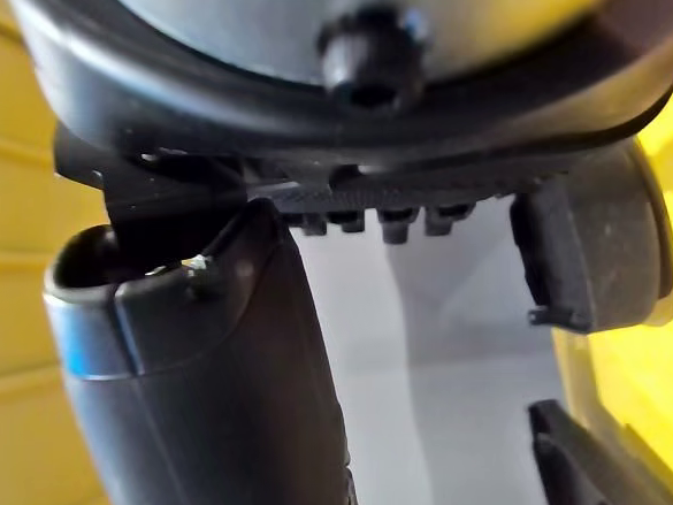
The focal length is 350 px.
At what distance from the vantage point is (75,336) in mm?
54

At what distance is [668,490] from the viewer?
8.4 cm

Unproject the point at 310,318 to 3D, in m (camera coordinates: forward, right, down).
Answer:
(0.080, -0.006, 0.015)

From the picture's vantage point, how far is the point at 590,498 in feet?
0.287

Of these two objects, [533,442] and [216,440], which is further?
[533,442]

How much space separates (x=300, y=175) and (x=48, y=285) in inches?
1.84

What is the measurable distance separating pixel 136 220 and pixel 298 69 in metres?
0.043

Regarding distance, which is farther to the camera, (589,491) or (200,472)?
(589,491)

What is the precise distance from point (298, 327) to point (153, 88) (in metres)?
0.050

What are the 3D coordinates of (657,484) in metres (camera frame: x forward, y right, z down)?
(0.086, 0.083, 0.060)

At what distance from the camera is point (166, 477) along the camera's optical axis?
0.206 ft

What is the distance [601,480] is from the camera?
87 millimetres

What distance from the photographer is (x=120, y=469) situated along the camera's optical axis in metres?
0.062

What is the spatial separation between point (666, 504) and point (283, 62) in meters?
0.134

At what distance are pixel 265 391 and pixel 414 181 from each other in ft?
0.170

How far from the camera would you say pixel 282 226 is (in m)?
0.076

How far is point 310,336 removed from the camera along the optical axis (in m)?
0.080

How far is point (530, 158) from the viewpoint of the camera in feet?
0.211

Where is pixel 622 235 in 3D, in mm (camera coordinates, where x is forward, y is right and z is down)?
(91, 75, -4)

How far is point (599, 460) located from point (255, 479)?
3.59 inches

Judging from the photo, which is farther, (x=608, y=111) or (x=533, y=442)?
(x=533, y=442)
